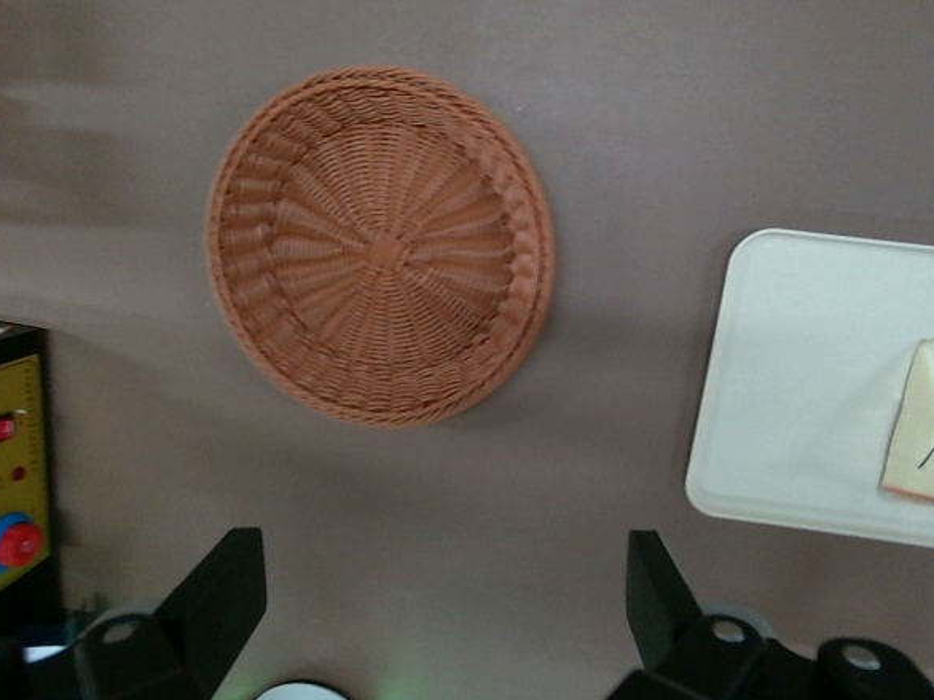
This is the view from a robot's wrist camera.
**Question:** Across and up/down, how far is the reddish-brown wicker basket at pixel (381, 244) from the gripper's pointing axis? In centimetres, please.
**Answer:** Left by 8.6 cm; up by 7.1 cm.

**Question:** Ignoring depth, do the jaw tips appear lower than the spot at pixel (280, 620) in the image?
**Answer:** No.

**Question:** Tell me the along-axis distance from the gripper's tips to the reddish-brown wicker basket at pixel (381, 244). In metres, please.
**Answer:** 0.396 m.

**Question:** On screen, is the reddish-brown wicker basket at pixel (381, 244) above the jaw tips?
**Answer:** Yes.

